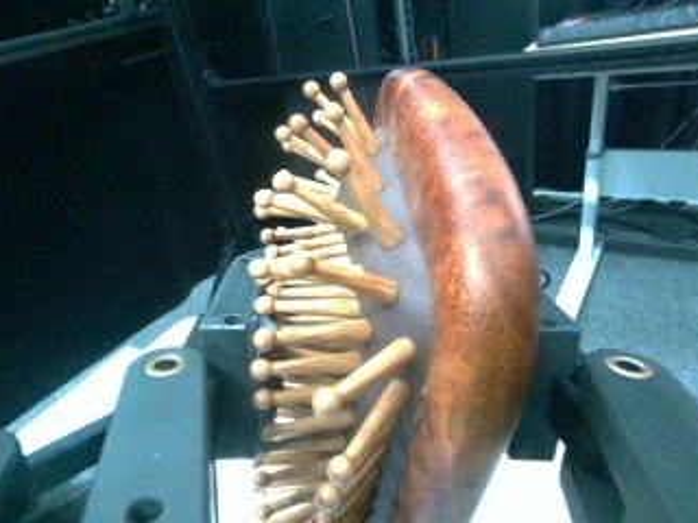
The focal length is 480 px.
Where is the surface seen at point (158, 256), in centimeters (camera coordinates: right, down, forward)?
(-55.1, -1.6, 133.3)

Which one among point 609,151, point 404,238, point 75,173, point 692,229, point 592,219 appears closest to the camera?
point 404,238

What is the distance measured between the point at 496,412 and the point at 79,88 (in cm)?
125.5

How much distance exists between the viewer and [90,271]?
3.790 feet

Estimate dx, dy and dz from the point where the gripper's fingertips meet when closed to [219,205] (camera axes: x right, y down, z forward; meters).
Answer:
(-0.408, -0.180, 1.343)

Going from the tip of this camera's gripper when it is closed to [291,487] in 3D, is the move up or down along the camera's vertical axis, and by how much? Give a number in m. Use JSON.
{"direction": "down", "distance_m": 0.035}

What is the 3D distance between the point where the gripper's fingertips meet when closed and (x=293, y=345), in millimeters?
32

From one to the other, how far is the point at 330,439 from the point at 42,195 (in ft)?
3.879

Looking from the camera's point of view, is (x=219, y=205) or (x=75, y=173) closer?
(x=75, y=173)

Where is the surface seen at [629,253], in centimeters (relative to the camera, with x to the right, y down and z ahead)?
(94.3, -2.6, 165.5)

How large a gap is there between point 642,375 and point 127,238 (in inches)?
52.39

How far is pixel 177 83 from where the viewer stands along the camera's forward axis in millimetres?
1258

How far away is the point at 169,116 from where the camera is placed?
1.284m

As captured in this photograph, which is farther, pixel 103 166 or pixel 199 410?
pixel 103 166

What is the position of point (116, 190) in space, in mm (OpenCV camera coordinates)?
(-600, -183, 1185)

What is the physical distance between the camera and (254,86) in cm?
123.3

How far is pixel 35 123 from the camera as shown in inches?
38.72

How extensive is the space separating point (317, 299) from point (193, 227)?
1.428 m

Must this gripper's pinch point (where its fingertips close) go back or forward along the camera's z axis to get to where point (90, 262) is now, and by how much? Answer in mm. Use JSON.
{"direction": "forward", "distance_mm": 1039}

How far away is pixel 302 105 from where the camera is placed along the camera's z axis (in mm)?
1223

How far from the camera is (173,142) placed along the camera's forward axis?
131.3 cm

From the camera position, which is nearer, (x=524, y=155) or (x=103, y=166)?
(x=103, y=166)

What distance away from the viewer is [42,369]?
107.7cm

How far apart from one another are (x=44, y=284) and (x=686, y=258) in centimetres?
187.1

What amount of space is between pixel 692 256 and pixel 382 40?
1.206 meters

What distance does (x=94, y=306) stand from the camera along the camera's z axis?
1180 mm

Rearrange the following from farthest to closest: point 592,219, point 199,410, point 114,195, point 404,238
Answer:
point 592,219
point 114,195
point 404,238
point 199,410
